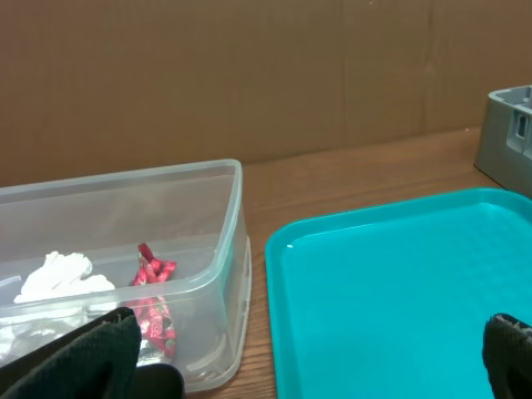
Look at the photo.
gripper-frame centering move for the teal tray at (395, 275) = 7.8cm right / 14.5cm down
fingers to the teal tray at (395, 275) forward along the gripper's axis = 20.8cm
